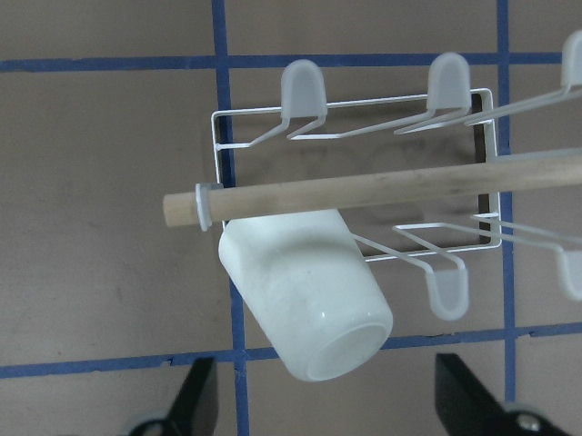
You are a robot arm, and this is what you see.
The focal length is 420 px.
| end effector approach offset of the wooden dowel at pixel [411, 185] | 0.026 m. |
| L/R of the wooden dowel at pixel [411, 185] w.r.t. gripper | Right. |
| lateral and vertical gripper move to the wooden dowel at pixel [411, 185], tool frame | Right: 0.038 m; up: 0.069 m. |
